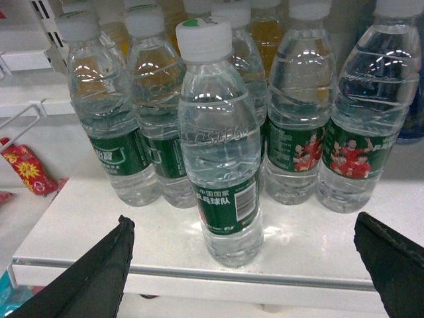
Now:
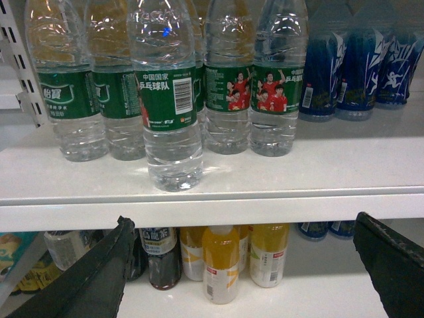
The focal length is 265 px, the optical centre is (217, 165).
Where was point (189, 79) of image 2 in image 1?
[253, 184]
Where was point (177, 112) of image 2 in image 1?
[238, 219]
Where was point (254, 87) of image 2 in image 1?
[329, 144]
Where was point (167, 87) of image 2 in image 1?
[227, 202]
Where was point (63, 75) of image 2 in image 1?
[113, 139]
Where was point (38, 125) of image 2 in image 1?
hidden
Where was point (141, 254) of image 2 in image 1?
hidden
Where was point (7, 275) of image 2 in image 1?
hidden
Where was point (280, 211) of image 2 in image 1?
[347, 300]
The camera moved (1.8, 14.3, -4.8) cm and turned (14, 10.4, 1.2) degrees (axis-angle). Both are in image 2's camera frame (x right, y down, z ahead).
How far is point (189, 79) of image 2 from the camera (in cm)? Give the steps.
In image 1: (253, 184)
Lens distortion: small
Without the rotation = (253, 184) rotated by (-14, -10.4, -1.2) degrees = (206, 251)
Disparity in y = 251 - 79 = 172 px
Pixels from centre = 251 - 165 = 86 px
Depth = (focal length × move down - pixels from centre × move ahead) / disparity = (265 × 14.3 - 86 × (-4.8)) / 172 = (3789.5 - (-412.8)) / 172 = 4202.3 / 172 = 24.4 cm
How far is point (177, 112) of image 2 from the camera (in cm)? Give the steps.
In image 1: (238, 219)
Lens distortion: small
Without the rotation = (238, 219) rotated by (-14, -10.4, -1.2) degrees = (191, 292)
Disparity in y = 292 - 112 = 180 px
Pixels from centre = 292 - 165 = 127 px
Depth = (focal length × move down - pixels from centre × move ahead) / disparity = (265 × 14.3 - 127 × (-4.8)) / 180 = (3789.5 - (-609.6)) / 180 = 4399.1 / 180 = 24.4 cm
